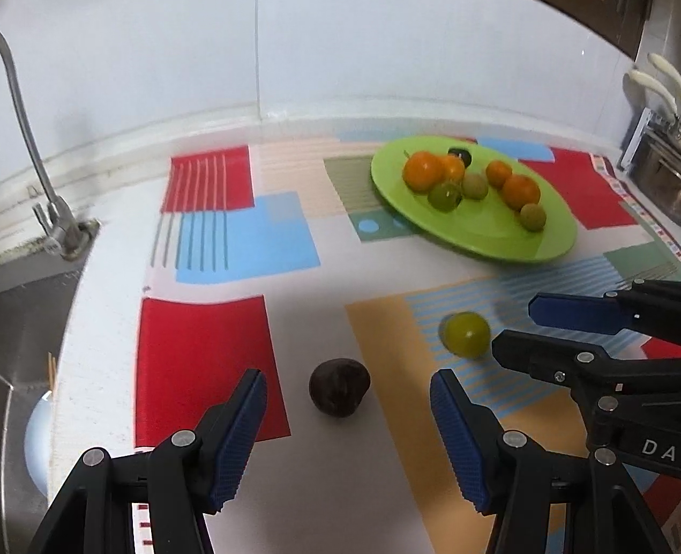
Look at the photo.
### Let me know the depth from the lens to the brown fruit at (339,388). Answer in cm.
14.8

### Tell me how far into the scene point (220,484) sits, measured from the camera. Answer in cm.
6.5

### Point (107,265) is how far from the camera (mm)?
227

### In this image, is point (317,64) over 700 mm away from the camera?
No.

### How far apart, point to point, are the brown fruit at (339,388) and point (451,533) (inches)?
3.7

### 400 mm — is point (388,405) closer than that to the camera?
Yes.

